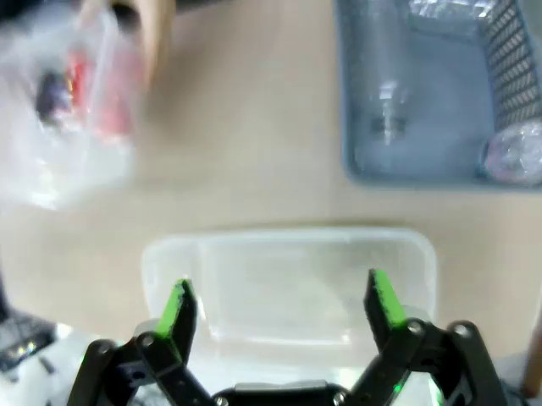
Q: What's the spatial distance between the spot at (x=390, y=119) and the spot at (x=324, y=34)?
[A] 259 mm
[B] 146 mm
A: [B] 146 mm
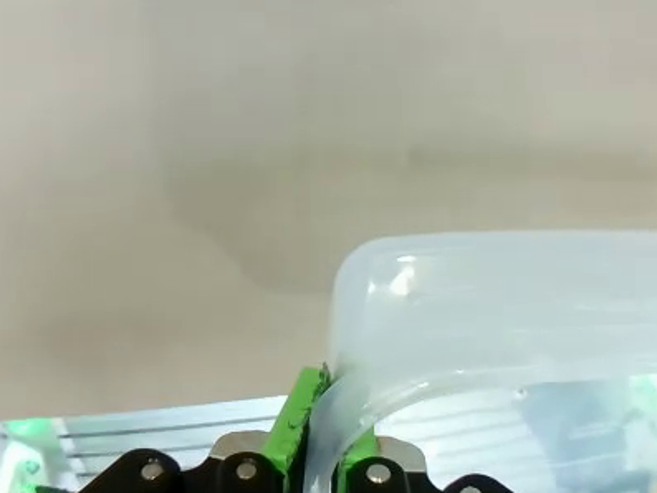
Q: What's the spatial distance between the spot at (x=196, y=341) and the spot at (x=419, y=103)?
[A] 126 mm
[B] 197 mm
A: [B] 197 mm
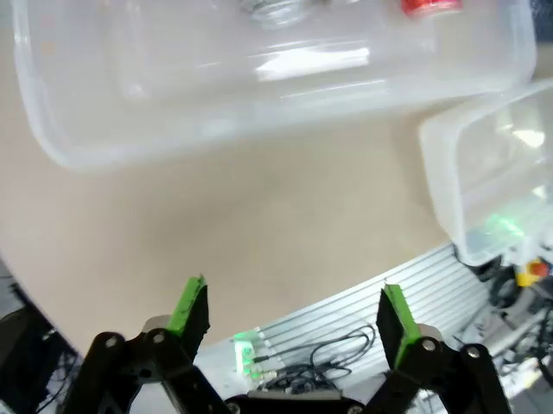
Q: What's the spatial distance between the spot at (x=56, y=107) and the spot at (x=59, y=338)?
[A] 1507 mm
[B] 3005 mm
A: [A] 1507 mm
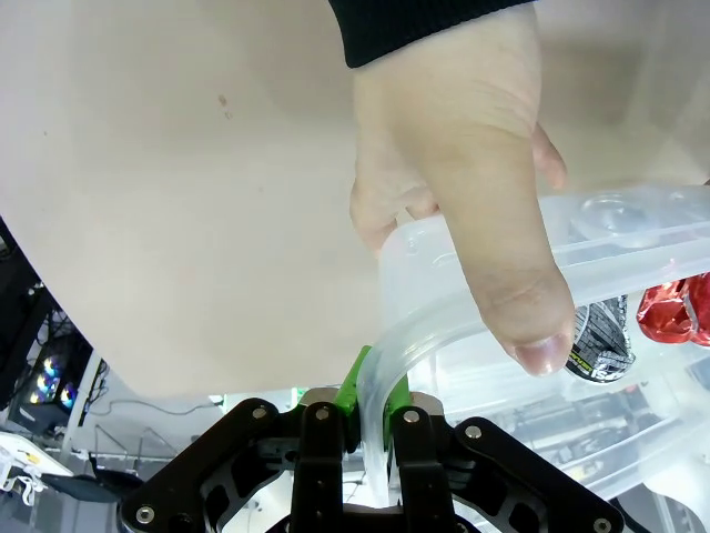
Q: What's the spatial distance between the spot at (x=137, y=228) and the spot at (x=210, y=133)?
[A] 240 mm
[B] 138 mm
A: [B] 138 mm
